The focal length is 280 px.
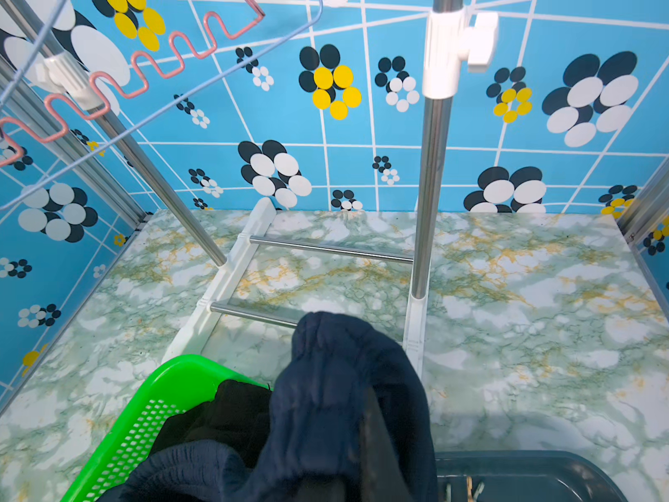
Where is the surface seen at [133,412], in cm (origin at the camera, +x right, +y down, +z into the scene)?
(-27.5, 20.5, 39.2)

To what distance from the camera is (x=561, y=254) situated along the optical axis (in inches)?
20.31

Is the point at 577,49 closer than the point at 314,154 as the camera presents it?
Yes

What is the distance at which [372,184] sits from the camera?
60.8 centimetres

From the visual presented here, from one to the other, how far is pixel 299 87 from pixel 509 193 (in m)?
0.451

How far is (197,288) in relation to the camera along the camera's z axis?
0.617 meters

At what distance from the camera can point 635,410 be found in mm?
368

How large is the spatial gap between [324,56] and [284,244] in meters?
0.340

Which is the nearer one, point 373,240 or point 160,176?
point 160,176

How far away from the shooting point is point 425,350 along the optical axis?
459 mm

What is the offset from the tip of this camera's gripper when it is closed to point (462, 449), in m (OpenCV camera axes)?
(0.170, 0.200, 0.282)

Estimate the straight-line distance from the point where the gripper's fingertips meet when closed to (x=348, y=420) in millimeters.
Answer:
24

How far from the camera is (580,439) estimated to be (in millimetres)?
362

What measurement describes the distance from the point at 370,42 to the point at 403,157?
0.651 feet

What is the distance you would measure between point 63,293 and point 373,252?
74.2cm

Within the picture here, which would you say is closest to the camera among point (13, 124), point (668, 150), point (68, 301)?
point (668, 150)

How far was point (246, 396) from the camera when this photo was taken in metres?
0.349

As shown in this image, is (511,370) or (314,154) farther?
(314,154)

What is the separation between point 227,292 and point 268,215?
20.4 cm

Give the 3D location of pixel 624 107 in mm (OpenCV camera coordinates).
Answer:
(439, -203, 409)

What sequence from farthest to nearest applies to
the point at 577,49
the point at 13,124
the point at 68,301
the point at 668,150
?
the point at 68,301 > the point at 13,124 > the point at 668,150 > the point at 577,49

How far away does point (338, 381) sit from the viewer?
0.266 feet

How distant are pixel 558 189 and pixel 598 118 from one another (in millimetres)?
135

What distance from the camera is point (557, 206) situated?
0.560 meters

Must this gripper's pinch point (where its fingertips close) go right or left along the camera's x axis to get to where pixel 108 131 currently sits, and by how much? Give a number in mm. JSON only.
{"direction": "left", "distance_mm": 290}

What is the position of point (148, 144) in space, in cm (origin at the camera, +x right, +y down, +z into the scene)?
(-42.8, -23.0, 65.0)

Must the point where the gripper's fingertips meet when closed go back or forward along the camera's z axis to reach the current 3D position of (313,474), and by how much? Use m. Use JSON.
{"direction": "back", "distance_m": 0.034}
